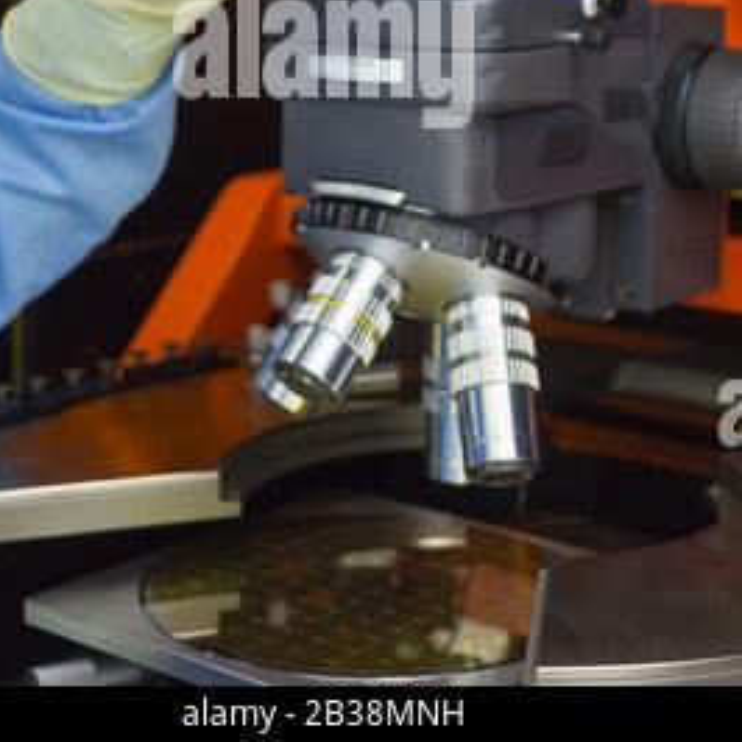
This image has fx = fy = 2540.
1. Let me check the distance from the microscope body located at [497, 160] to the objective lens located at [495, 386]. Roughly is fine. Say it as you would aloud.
Three inches.
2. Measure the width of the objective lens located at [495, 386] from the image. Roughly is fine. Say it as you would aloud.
One inch.
